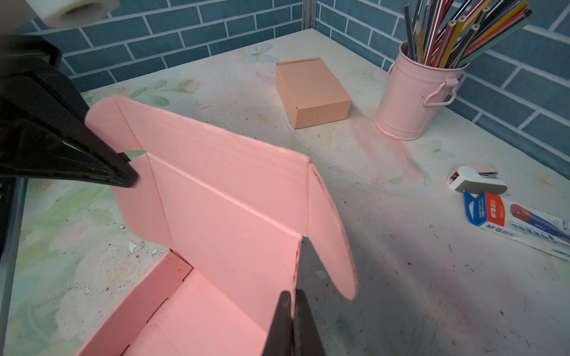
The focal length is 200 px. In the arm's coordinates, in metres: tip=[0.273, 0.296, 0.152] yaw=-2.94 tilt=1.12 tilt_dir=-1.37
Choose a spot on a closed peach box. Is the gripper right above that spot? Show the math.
Closed peach box: at (311, 92)
Where the gripper would land: (287, 327)
Gap right in the picture ≈ 0.045 m
Gap up in the picture ≈ 0.335 m
Picture right, in the arm's axes = (cos(yaw), sin(yaw)) = (cos(-2.94), sin(-2.94)) = (-0.980, -0.200)
Picture up, in the arm's axes = (-sin(yaw), cos(yaw)) = (0.200, -0.980)
Move = gap right * picture right + gap up * picture up = 0.045 * (-0.980, -0.200) + 0.335 * (0.200, -0.980) = (0.023, -0.337) m
New position = tip + move = (0.273, 0.296) + (0.023, -0.337) = (0.296, -0.041) m
Distance to move = sqrt(0.023^2 + (-0.337)^2) = 0.338 m
Lined up (within 0.02 m)? 0.338 >= 0.02, so no
